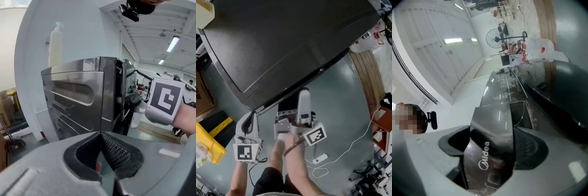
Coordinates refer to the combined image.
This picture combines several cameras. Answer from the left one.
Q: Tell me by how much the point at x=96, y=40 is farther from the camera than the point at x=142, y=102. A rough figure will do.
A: 87 cm
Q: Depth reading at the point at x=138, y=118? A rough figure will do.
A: 105 cm
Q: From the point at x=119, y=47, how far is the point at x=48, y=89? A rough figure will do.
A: 226 cm
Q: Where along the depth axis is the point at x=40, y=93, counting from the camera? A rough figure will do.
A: 62 cm
